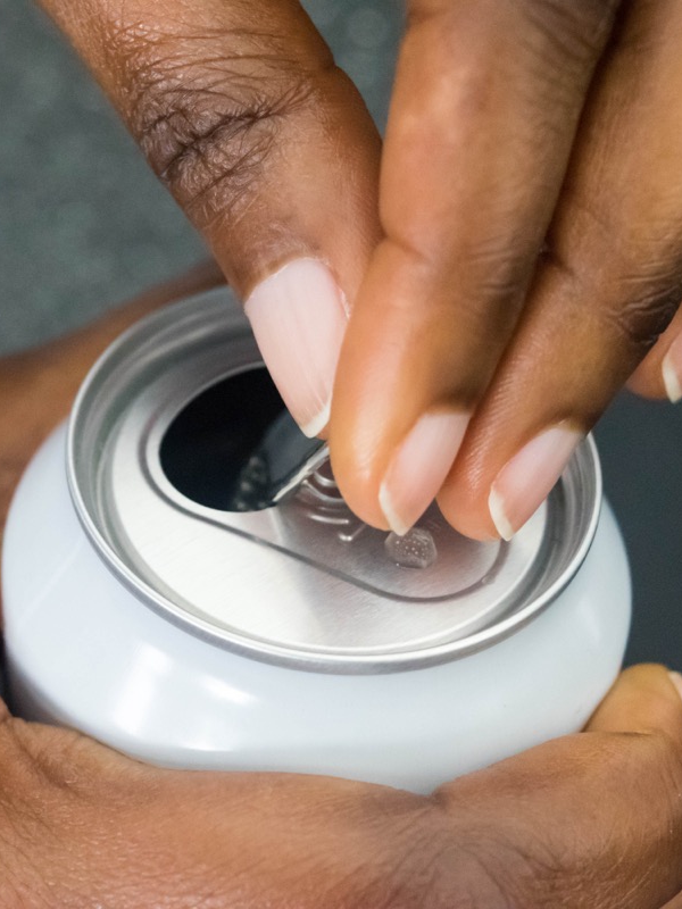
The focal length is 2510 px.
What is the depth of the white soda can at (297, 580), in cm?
24.0
